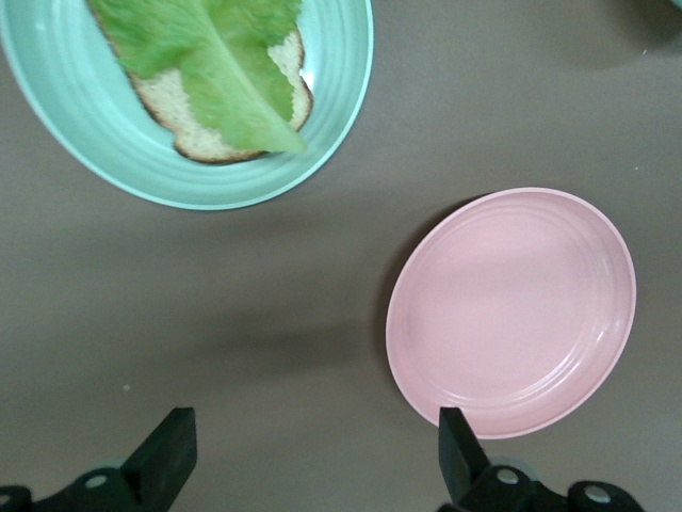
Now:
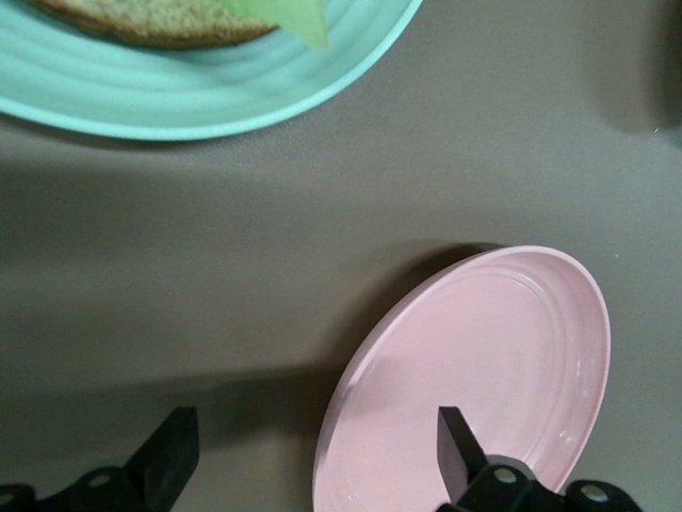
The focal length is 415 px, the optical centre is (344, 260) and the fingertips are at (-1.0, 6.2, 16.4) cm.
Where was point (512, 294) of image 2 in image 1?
[520, 224]
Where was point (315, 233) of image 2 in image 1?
[358, 223]
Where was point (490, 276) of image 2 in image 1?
[493, 216]
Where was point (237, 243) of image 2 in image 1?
[315, 239]
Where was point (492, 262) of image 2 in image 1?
[485, 206]
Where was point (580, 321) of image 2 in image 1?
[593, 232]
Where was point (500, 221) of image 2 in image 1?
[497, 173]
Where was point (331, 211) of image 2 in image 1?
[365, 206]
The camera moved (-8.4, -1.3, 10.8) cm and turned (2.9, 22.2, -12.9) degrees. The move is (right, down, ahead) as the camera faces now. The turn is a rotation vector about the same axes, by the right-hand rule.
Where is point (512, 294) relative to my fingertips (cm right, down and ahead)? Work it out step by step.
In image 1: (520, 224)
Lens distortion: small
Corrected for the turn = (520, 224) rotated by (-2.9, -22.2, 12.9) degrees = (352, 267)
Parallax in x = 352 - 512 = -160 px
Pixels from centre = 352 - 344 = 8 px
Depth = (focal length * move right - pixels from centre * move ahead) / parallax = (415 * (-8.4) - 8 * 10.8) / (-160) = (-3486 - 86.4) / (-160) = -3572.4 / (-160) = 22.3 cm
Right of the camera = (x - centre x) * depth / focal length = (512 - 344) * 22.3 / 415 = 9.0 cm
Down from the camera = (y - centre y) * depth / focal length = (294 - 260) * 22.3 / 415 = 1.8 cm
From the fingertips = (right, down, depth) - fingertips = (9.0, 1.8, 22.3) - (-1.0, 6.2, 16.4) = (10.0, -4.4, 5.9) cm
Would closing now pinch that exact spot? no
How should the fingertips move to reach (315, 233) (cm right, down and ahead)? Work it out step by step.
In image 1: (358, 223)
Lens distortion: small
Corrected for the turn = (358, 223) rotated by (-2.9, -22.2, 12.9) degrees = (199, 228)
Parallax in x = 199 - 315 = -116 px
Pixels from centre = 199 - 344 = -145 px
Depth = (focal length * move right - pixels from centre * move ahead) / parallax = (415 * (-8.4) - (-145) * 10.8) / (-116) = (-3486 - (-1566)) / (-116) = -1920 / (-116) = 16.6 cm
Right of the camera = (x - centre x) * depth / focal length = (315 - 344) * 16.6 / 415 = -1.2 cm
Down from the camera = (y - centre y) * depth / focal length = (233 - 260) * 16.6 / 415 = -1.1 cm
From the fingertips = (right, down, depth) - fingertips = (-1.2, -1.1, 16.6) - (-1.0, 6.2, 16.4) = (-0.2, -7.3, 0.2) cm
Would closing now pinch that exact spot? no
